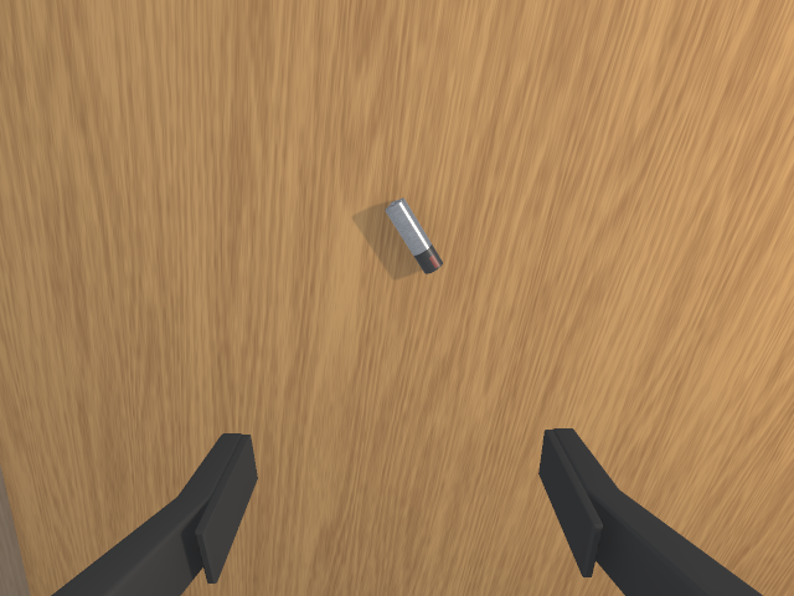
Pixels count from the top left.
The battery is located 17.7 cm from the end effector's fingertips.
The spot at pixel 768,260 is located 32.6 cm from the end effector's fingertips.
The spot at pixel 591,11 is located 26.4 cm from the end effector's fingertips.
The spot at pixel 295,582 is located 37.8 cm from the end effector's fingertips.
